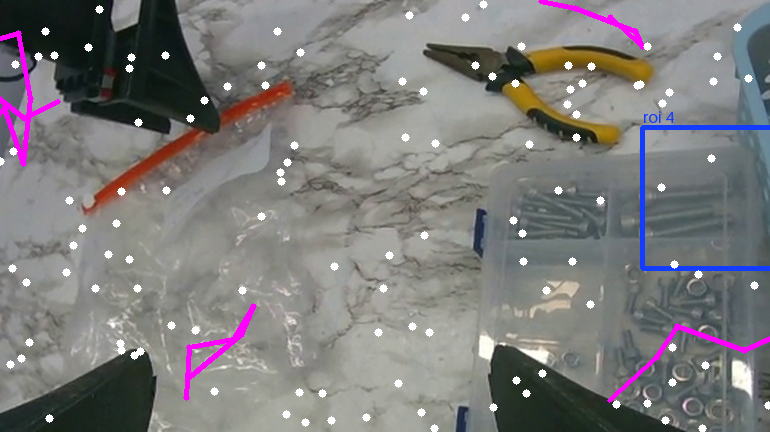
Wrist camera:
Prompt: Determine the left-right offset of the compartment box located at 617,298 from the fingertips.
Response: right: 164 mm

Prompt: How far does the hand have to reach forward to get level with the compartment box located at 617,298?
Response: 122 mm

